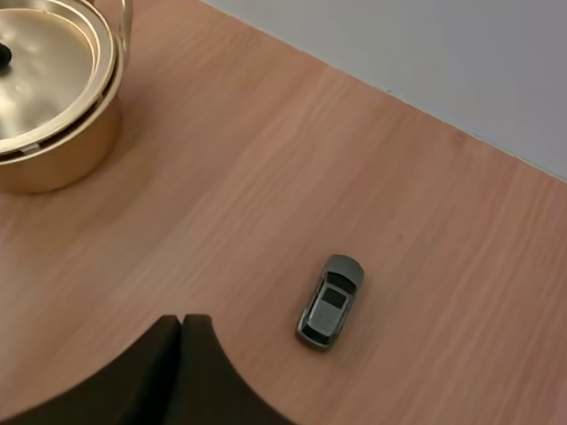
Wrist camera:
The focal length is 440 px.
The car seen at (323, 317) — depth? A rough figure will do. Relative to the camera, the car seen at (323, 317) sits at a depth of 27 cm.
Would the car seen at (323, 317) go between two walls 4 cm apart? yes
